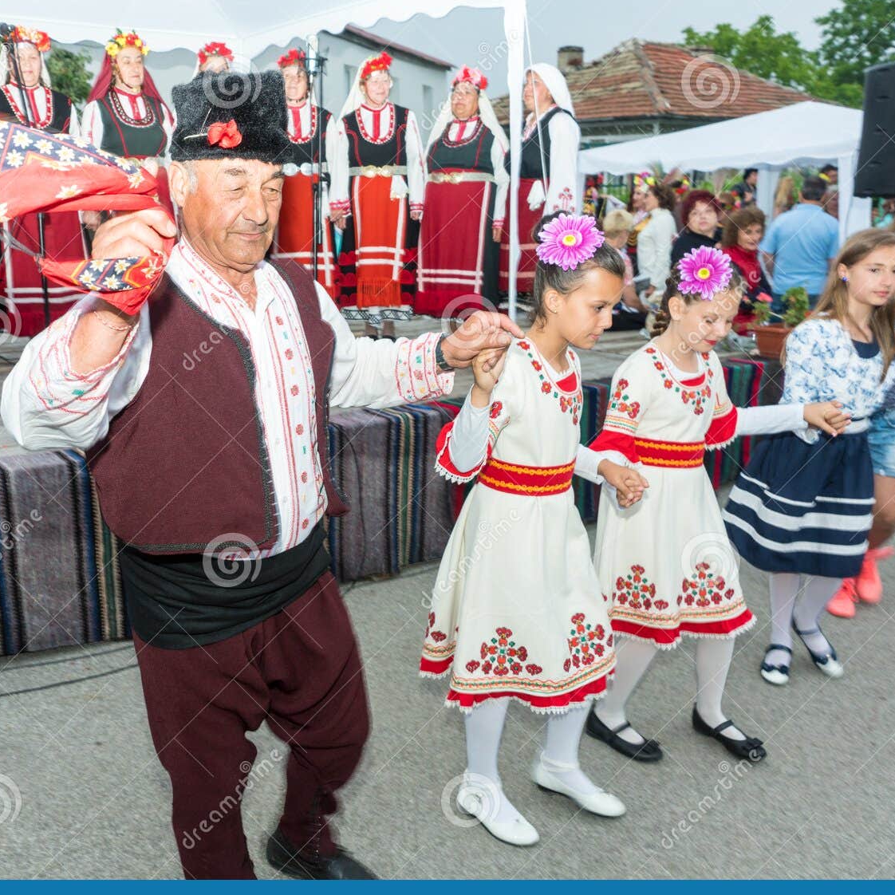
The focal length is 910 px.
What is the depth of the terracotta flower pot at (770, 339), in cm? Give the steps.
Edges: (753, 331), (791, 331)
Physical size ≈ 23.1 cm
Size in the image = 791 - 753 = 38 px
Distance = focal length * physical size / size in the image = 910 * 23.1 / 38 = 553.2 cm
